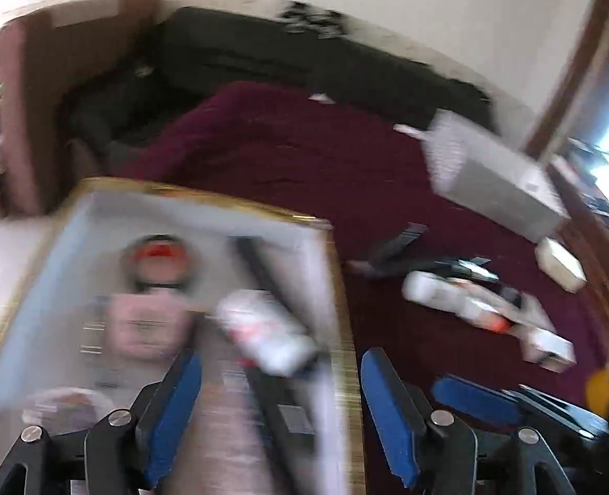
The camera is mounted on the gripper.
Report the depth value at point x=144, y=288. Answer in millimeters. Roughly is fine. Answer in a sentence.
From where the picture was taken, point x=144, y=288 is about 211 millimeters away.
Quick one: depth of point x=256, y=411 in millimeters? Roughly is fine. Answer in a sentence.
The camera's distance to point x=256, y=411 comes out to 183 millimeters.
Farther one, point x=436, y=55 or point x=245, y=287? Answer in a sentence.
Looking at point x=436, y=55 and point x=245, y=287, the one further back is point x=436, y=55.
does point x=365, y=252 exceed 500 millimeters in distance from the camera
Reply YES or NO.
NO
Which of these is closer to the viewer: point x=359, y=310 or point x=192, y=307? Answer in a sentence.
Measured from the camera, the closer of point x=359, y=310 and point x=192, y=307 is point x=192, y=307.
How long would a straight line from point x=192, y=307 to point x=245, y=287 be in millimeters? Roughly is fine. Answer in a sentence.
Point x=245, y=287 lies at a distance from point x=192, y=307 of about 50 millimeters.
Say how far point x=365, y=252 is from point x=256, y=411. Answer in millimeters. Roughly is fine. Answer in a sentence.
The 3D distance between point x=365, y=252 and point x=256, y=411 comes to 208 millimeters.
